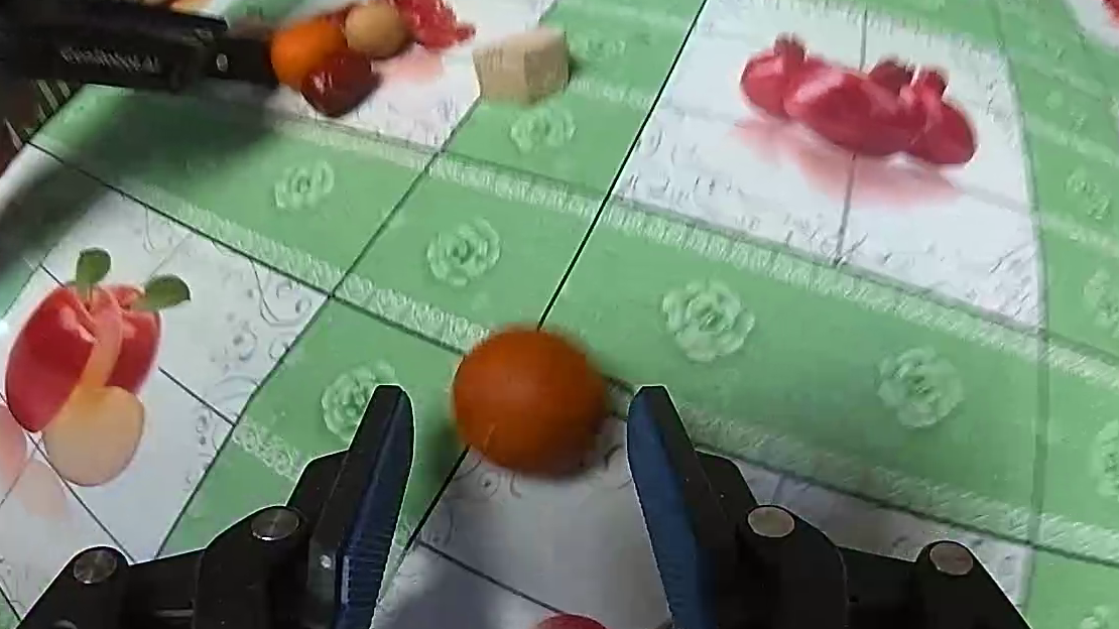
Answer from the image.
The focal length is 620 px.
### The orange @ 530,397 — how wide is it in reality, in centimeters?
3.0 cm

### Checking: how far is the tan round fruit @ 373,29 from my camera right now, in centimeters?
22.7 cm

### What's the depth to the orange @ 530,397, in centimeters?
11.3 cm

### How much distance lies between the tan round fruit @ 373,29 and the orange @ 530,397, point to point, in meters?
0.170 m

